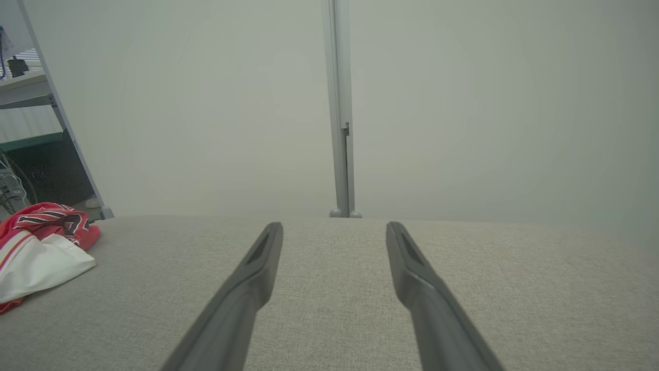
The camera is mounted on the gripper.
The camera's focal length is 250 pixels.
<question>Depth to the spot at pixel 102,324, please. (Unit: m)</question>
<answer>0.255m</answer>
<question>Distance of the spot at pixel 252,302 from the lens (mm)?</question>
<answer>75mm</answer>
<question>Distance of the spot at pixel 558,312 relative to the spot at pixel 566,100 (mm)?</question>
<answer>540mm</answer>
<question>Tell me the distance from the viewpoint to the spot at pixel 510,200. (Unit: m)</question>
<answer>0.648m</answer>
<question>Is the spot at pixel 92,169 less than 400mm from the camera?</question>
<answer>nope</answer>
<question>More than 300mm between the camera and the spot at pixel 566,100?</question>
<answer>yep</answer>
